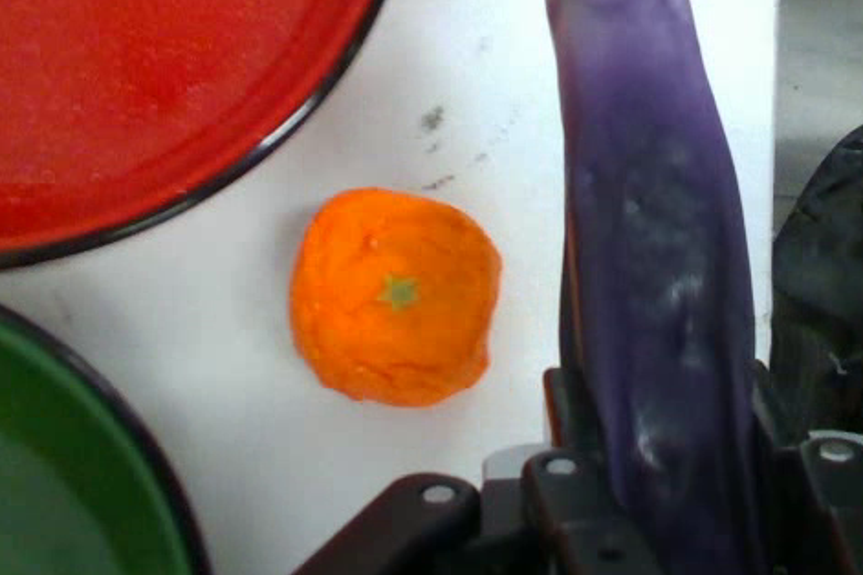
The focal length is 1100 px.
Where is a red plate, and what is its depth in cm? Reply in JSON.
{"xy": [120, 30], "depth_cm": 34.4}
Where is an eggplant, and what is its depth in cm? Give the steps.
Location: (656, 290)
Edges: (567, 235), (743, 223)
Apparent size = √((743 − 567)² + (235 − 223)²) = 176 px
True size ≈ 2.8 cm
Depth = focal length × true size / apparent size = 1100 × 2.8 / 176 = 17.5 cm
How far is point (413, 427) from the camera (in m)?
0.329
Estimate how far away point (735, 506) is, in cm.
16.2
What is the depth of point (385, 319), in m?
0.281
